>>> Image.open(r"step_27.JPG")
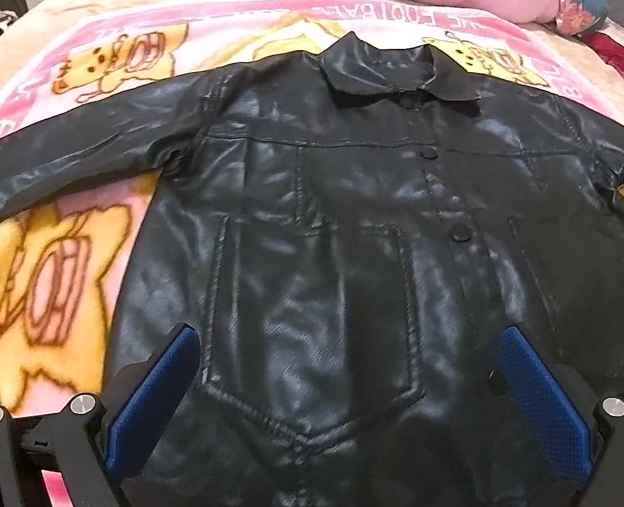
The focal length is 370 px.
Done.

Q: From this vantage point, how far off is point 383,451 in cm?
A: 17.6
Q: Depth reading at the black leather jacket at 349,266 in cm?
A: 23.9
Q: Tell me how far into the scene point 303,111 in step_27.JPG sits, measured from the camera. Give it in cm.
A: 36.1
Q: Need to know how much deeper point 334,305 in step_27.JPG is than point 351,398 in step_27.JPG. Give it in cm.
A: 3.1
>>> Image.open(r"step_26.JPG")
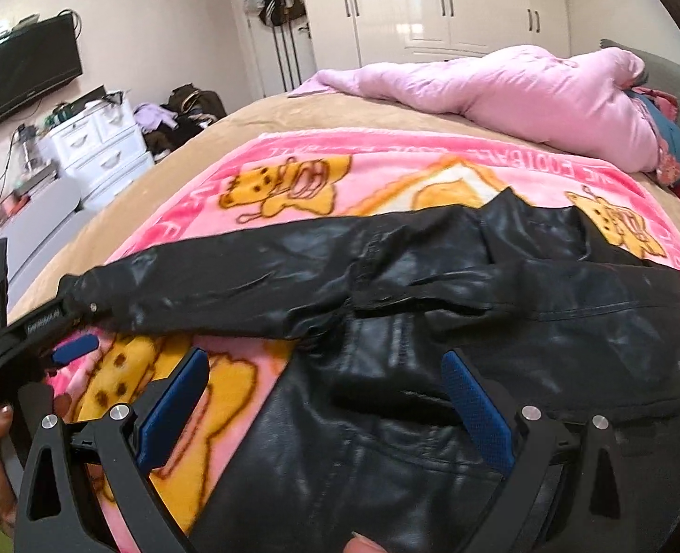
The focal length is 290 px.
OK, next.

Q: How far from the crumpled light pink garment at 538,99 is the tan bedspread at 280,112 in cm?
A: 91.0
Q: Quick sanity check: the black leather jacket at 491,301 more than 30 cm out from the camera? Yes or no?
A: No
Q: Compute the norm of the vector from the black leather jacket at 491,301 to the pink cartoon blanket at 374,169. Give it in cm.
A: 32.8
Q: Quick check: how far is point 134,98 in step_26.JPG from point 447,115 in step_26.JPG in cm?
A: 204.6
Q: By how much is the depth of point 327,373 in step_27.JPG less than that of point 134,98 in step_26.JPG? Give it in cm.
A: 116.9
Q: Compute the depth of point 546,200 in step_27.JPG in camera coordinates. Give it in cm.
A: 29.9
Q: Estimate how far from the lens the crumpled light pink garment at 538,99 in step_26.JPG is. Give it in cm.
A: 49.7
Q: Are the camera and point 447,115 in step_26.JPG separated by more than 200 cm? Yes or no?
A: No
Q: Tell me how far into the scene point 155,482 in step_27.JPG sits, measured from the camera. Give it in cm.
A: 15.5
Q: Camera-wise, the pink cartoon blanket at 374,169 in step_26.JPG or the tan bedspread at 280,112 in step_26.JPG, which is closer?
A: pink cartoon blanket
